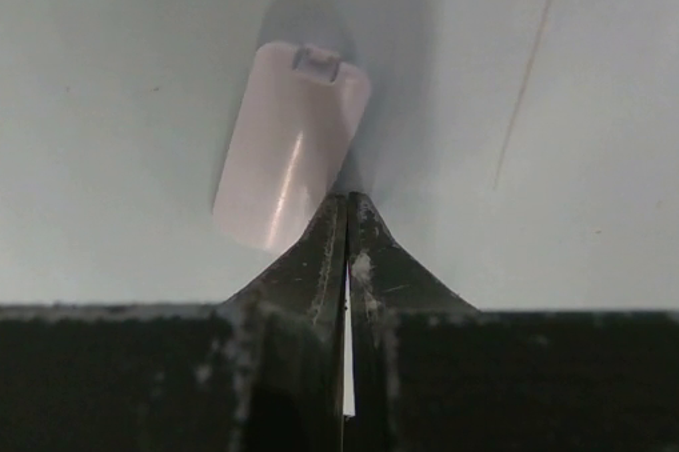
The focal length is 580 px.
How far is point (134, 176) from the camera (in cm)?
15.4
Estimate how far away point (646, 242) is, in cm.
14.7
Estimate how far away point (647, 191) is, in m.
0.14
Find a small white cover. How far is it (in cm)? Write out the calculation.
Pixel: (308, 91)
Opposite edges: (234, 132), (341, 163)
Size in pixels = √((341 - 234)² + (163 - 132)²) = 111 px
True size ≈ 2.8 cm
Depth = focal length × true size / size in pixels = 580 × 2.8 / 111 = 14.6 cm
